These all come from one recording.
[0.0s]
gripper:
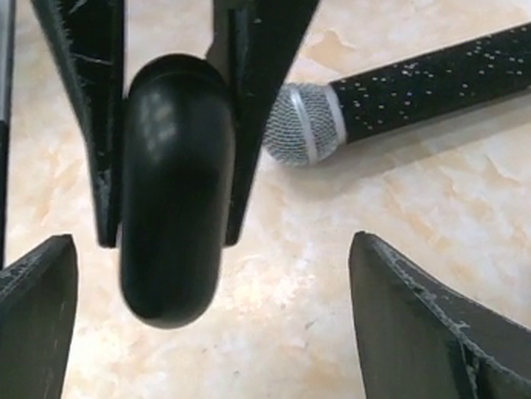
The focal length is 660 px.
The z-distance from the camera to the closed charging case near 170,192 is 13.8 centimeters.
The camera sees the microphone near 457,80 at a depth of 38.8 centimeters.
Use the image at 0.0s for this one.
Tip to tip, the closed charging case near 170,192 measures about 6.2 centimeters.
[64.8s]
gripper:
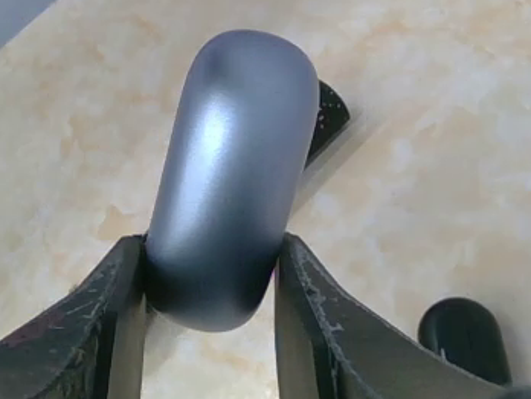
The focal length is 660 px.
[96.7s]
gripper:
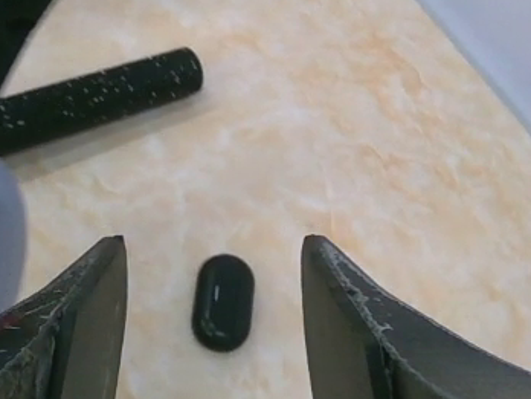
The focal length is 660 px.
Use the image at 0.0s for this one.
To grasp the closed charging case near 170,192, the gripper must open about 2.4 centimeters.
